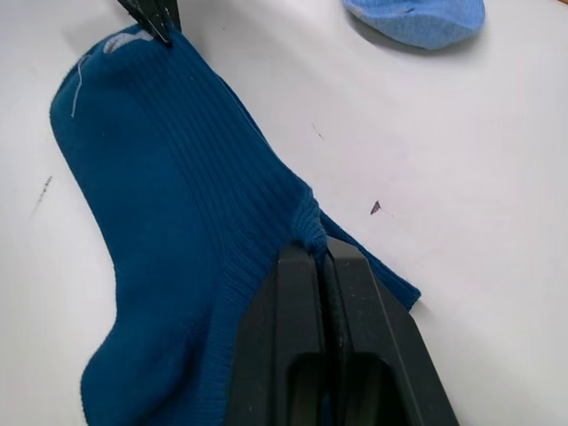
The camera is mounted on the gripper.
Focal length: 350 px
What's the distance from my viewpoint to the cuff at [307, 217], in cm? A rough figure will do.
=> 10
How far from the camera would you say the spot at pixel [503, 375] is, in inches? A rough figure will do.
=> 4
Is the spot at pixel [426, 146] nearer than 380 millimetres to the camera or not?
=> yes
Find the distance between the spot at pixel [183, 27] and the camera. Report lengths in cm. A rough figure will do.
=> 21
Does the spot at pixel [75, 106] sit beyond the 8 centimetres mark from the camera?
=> yes
